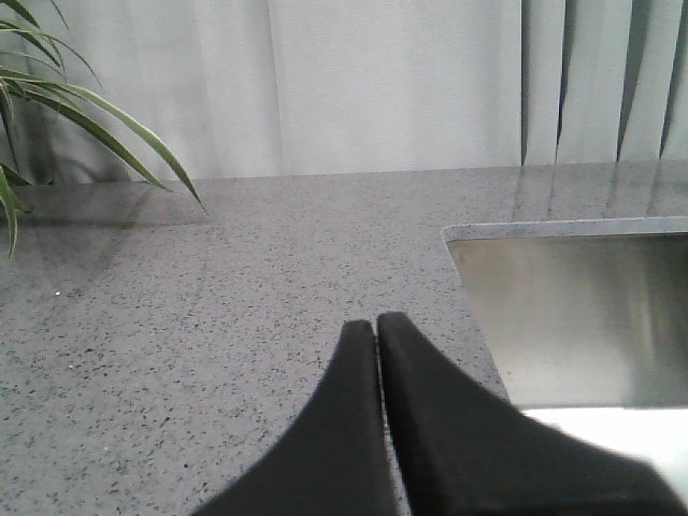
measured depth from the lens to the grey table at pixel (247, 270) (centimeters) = 43.2
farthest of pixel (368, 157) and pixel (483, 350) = pixel (368, 157)
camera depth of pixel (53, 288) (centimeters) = 42.2
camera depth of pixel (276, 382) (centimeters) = 30.4
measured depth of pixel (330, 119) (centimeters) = 64.1
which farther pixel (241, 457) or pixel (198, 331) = pixel (198, 331)
